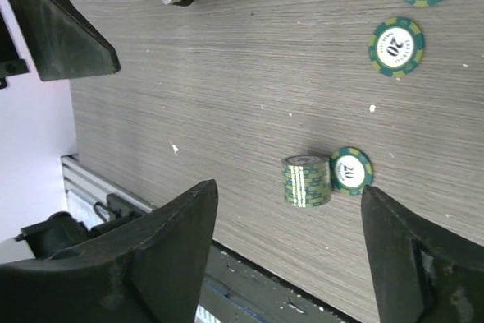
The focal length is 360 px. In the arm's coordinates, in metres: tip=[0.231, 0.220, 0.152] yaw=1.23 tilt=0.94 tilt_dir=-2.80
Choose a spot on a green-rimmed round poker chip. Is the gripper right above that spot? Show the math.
Green-rimmed round poker chip: pixel (351, 165)
Where the gripper would land: (416, 144)
Gap right in the image ≈ -0.050 m
Gap up in the image ≈ -0.022 m
Image right, in the arm's axes = (cos(yaw), sin(yaw)) = (cos(1.23), sin(1.23)) = (0.334, 0.942)
Image up, in the arm's axes = (-sin(yaw), cos(yaw)) = (-0.942, 0.334)
Move = gap right × image right + gap up × image up = -0.050 × (0.334, 0.942) + (-0.022) × (-0.942, 0.334) = (0.004, -0.054) m
New position = tip + move = (0.231, 0.220) + (0.004, -0.054) = (0.235, 0.166) m
Distance to move = √(0.004² + (-0.054)²) = 0.054 m
Lined up (within 0.02 m)? 0.054 ≥ 0.02, so no
